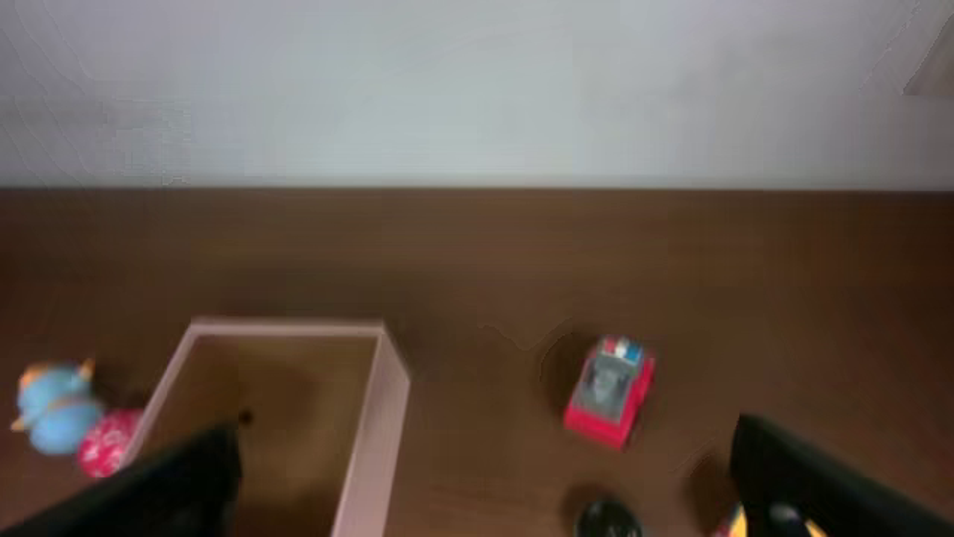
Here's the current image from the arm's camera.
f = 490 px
range to the red toy vehicle (inches) = 15.1
the red toy vehicle major axis length (inches) = 3.6
the red ball depth value (inches) = 17.4
spatial distance the red toy vehicle at (611, 390) to the red ball at (108, 439) (inches) = 17.9
